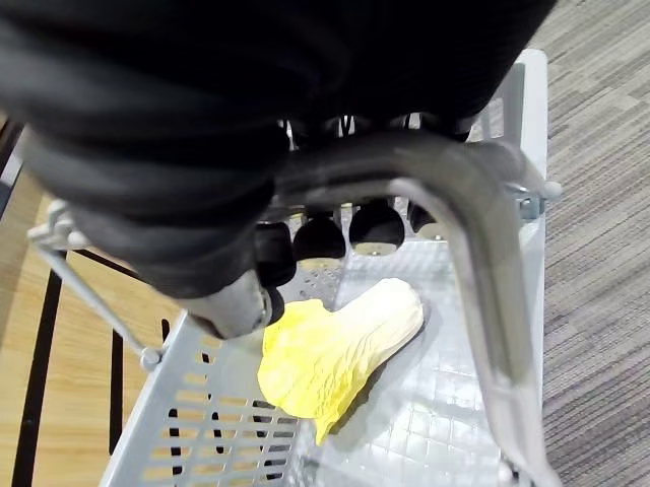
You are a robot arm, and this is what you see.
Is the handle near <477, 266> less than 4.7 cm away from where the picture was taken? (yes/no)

No.

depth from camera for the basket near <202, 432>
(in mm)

Roughly 245 mm.

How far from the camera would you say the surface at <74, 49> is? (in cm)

3.8 cm.

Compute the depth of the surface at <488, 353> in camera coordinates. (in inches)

Approximately 3.4 in.

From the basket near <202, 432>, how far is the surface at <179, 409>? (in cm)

It comes to 3.1 cm.

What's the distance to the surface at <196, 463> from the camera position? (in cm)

24.0 cm from the camera.

